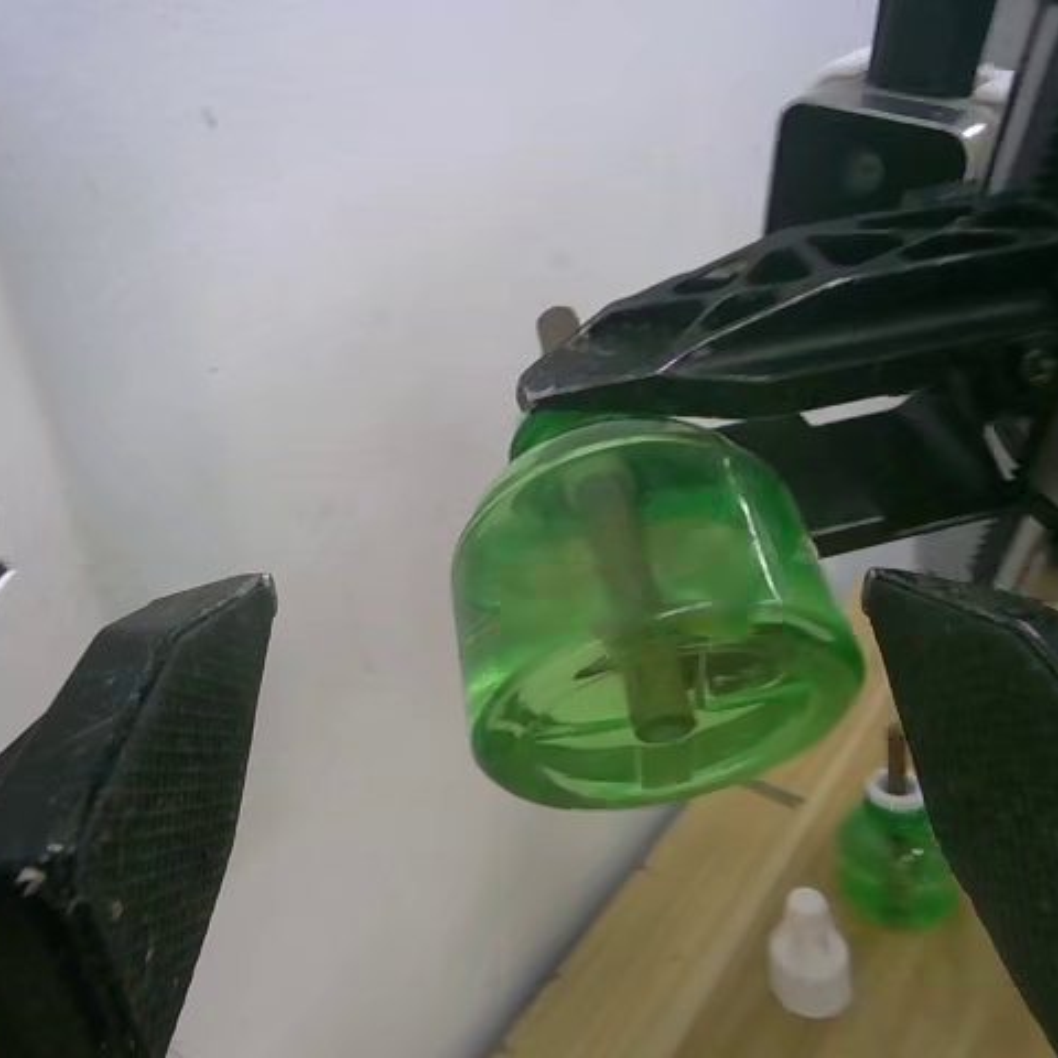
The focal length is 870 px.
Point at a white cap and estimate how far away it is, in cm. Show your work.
Position in the image: (812, 962)
Edges: (767, 956), (846, 950)
Apparent size = √((846 - 767)² + (956 - 950)²) = 79 px
Real size ≈ 2.7 cm
Distance = focal length × real size / apparent size = 870 × 2.7 / 79 = 29.7 cm
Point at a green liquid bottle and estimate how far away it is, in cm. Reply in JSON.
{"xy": [644, 618], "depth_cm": 9.5}
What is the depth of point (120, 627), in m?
0.08
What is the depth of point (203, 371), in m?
0.20
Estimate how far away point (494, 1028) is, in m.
0.32
